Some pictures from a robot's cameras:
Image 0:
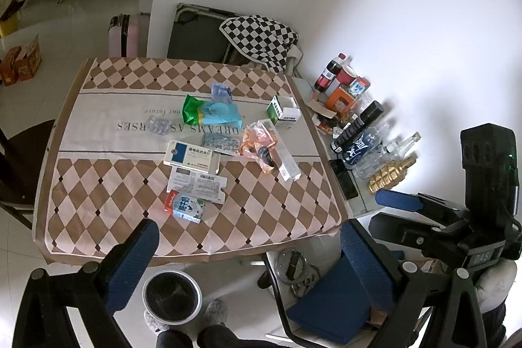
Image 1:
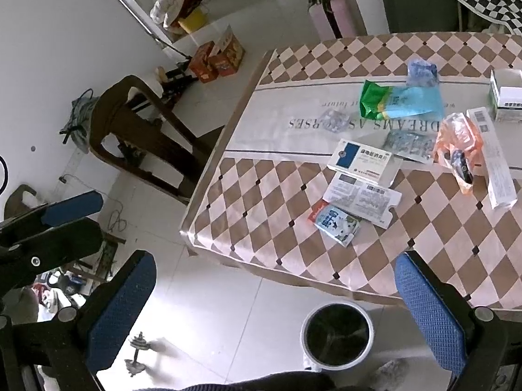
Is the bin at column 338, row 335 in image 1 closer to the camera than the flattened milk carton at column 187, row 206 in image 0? No
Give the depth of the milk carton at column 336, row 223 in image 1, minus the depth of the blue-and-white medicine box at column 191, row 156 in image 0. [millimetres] -120 mm
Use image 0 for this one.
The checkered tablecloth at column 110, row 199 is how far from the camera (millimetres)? 492 mm
